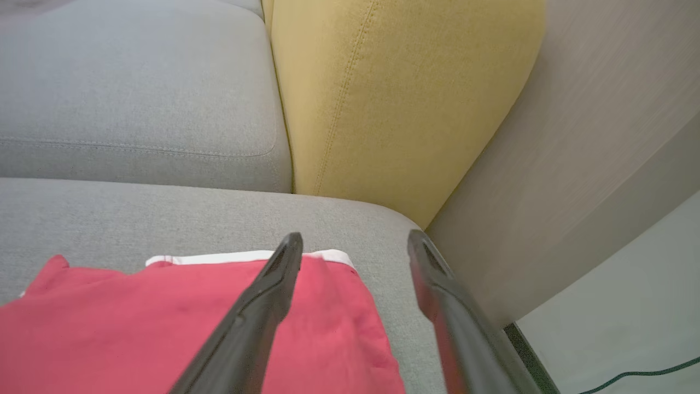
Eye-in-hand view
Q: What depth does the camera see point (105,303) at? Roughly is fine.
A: 14 cm, roughly.
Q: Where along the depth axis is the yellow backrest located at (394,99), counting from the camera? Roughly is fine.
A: About 35 cm.
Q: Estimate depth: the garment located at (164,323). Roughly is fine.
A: It's about 15 cm away.
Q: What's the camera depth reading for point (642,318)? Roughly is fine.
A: Point (642,318) sits about 42 cm away.
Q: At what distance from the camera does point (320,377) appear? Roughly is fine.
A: About 15 cm from the camera.
